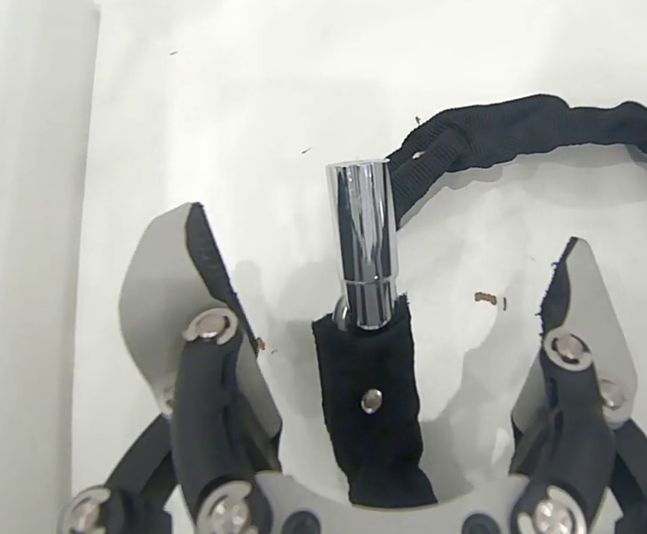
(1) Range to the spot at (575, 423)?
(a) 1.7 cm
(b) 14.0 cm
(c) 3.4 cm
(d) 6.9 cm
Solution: (d) 6.9 cm
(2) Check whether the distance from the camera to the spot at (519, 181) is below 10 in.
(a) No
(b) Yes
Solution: (b) Yes
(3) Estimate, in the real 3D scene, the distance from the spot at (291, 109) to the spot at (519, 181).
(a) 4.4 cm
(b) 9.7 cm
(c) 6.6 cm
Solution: (b) 9.7 cm
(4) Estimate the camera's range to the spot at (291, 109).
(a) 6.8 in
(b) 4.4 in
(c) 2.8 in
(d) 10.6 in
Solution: (a) 6.8 in
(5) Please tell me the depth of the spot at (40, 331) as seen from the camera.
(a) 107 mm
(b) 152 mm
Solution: (b) 152 mm
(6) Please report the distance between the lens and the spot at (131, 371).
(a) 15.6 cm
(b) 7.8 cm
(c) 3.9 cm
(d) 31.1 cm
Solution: (a) 15.6 cm
